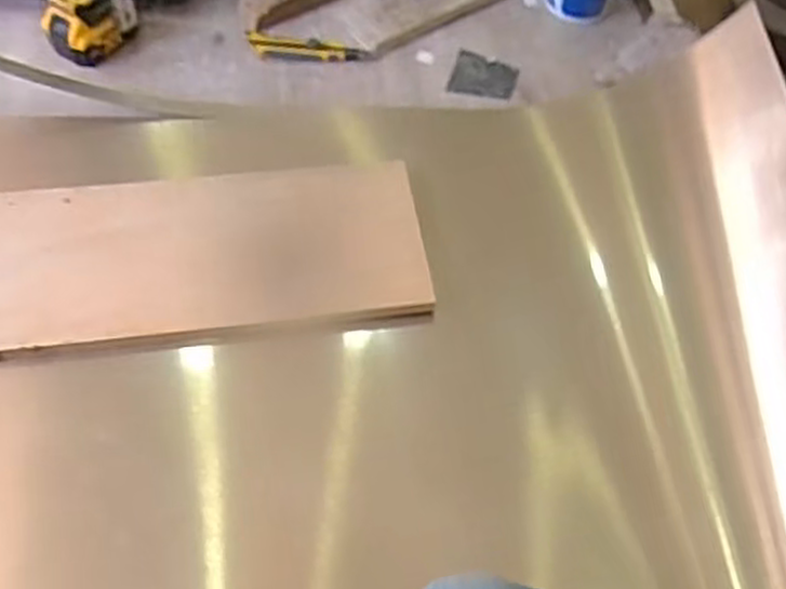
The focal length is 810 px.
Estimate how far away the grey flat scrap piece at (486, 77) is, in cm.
122.7
